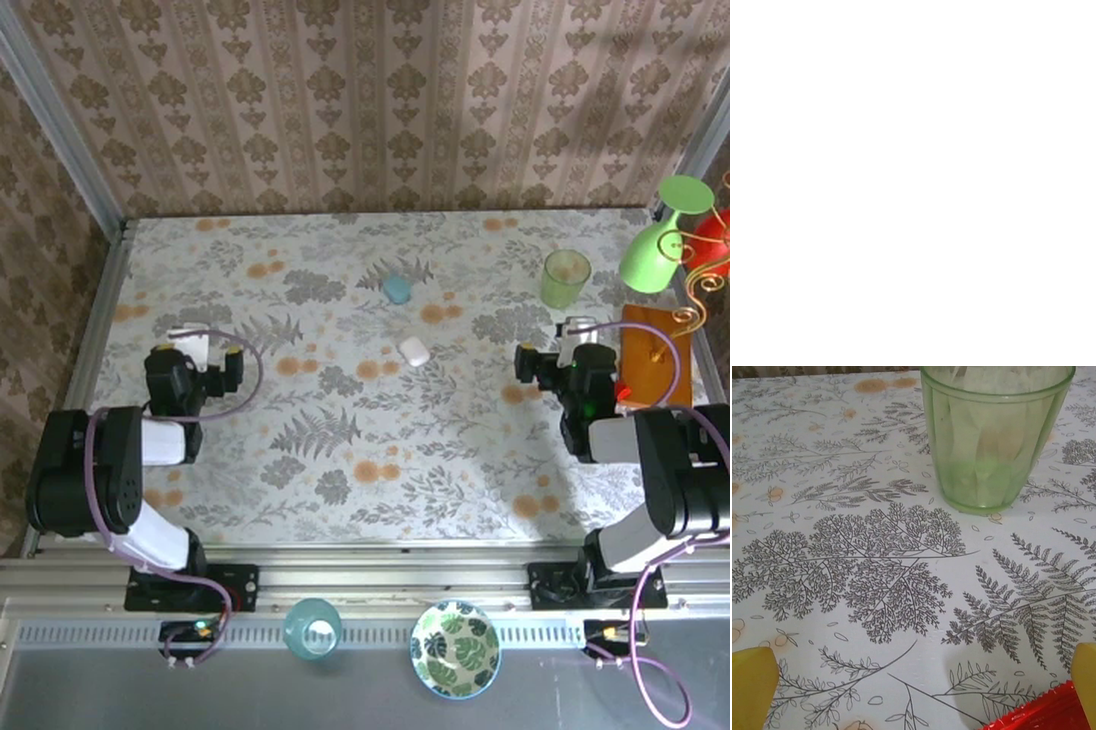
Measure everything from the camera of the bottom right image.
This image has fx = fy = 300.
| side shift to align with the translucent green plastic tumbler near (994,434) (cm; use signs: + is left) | -4 |
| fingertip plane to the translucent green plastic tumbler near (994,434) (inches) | 4 |
